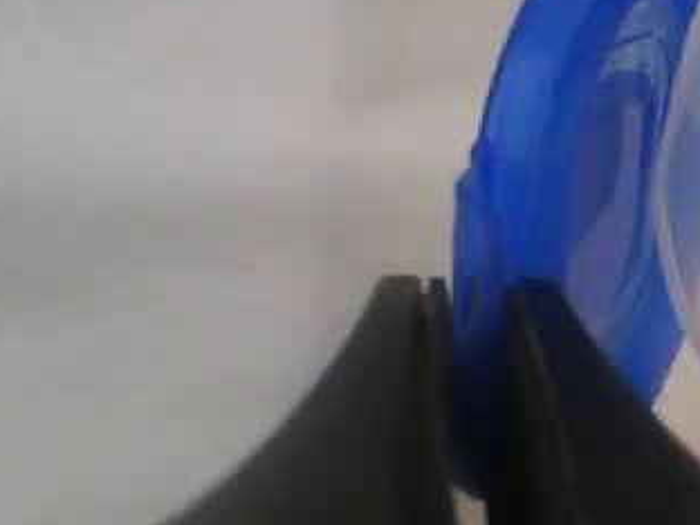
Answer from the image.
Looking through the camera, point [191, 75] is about 17.3 inches away.
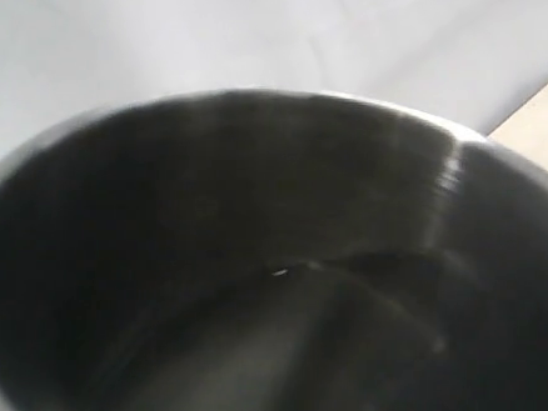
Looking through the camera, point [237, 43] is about 16.1 inches away.
